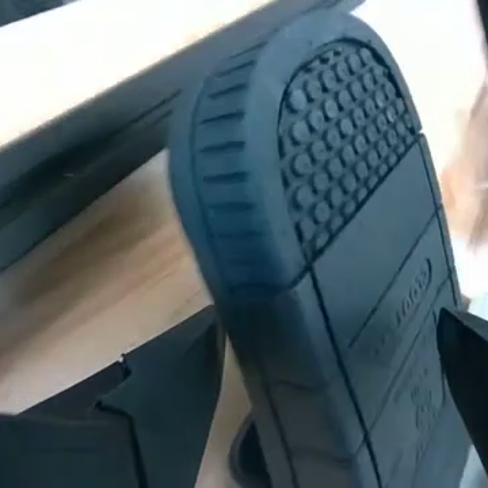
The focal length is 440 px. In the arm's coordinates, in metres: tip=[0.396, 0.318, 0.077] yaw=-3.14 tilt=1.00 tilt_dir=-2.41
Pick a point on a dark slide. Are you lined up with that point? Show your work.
Dark slide: pixel (307, 194)
Going straight down, the gripper lands at: (334, 324)
Offset right in the picture ~ -0.032 m
Offset up in the picture ~ 0.021 m
Picture right, in the arm's axes = (cos(yaw), sin(yaw)) = (cos(-3.14), sin(-3.14)) = (-1.000, -0.002)
Picture up, in the arm's axes = (-sin(yaw), cos(yaw)) = (0.002, -1.000)
Move = offset right * picture right + offset up * picture up = -0.032 * (-1.000, -0.002) + 0.021 * (0.002, -1.000) = (0.032, -0.021) m
Target = tip + move = (0.396, 0.318) + (0.032, -0.021) = (0.428, 0.297) m
Distance to move = sqrt(0.032**2 + (-0.021)**2) = 0.038 m
Lined up (within 0.02 m)? 0.038 >= 0.02, so no
